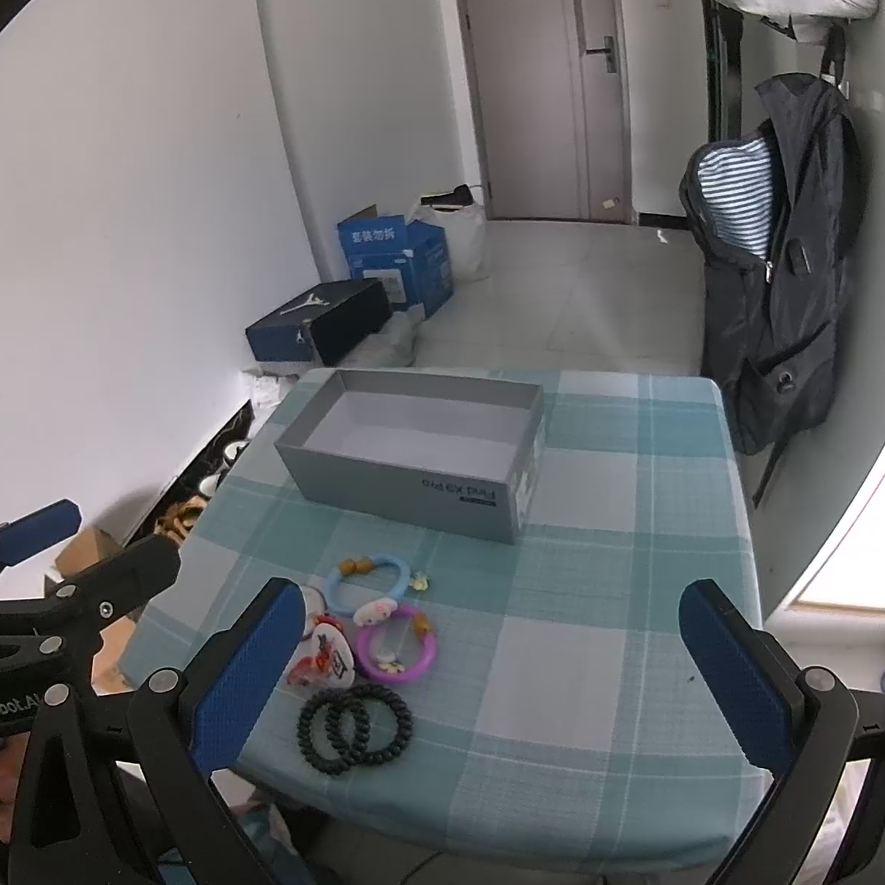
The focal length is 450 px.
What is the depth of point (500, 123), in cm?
199.7
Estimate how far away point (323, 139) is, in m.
1.17
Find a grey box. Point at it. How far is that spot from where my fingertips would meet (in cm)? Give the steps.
Where the fingertips would meet: at (499, 575), depth ≈ 12.9 cm
Grey box: at (429, 450), depth ≈ 37.0 cm
Forward = object depth - fingertip depth = 37.0 - 12.9 = 24.1 cm
Right of the fingertips ≈ -5.6 cm
Down from the fingertips ≈ -3.7 cm
Distance = √(forward² + right² + down²) = √(24.1² + (-5.6)² + (-3.7)²) = 25.0 cm
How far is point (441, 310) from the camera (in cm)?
152.2
